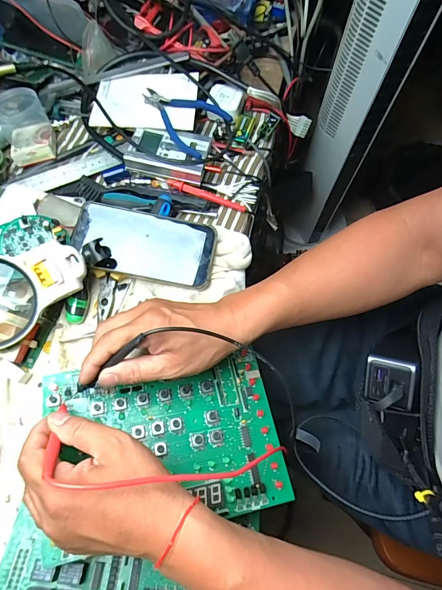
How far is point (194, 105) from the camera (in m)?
0.473
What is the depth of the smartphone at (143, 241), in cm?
42.6
